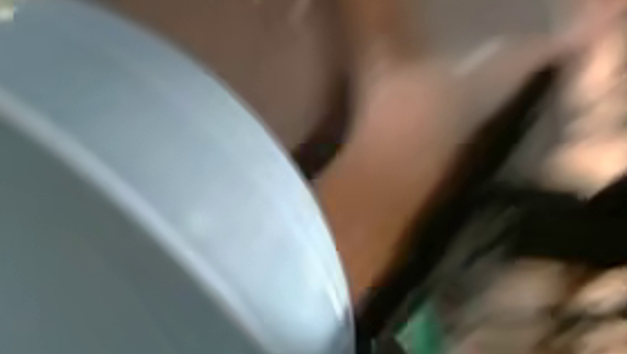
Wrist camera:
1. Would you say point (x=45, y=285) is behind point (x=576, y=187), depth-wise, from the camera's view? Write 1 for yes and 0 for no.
0
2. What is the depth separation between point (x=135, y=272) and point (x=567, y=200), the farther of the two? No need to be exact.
By about 14 inches.
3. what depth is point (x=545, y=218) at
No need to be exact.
It's about 19 inches away.
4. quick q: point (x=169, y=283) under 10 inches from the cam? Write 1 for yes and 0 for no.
1
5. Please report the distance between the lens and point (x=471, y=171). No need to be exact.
About 21 inches.
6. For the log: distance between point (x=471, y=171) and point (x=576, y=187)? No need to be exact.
~3 inches
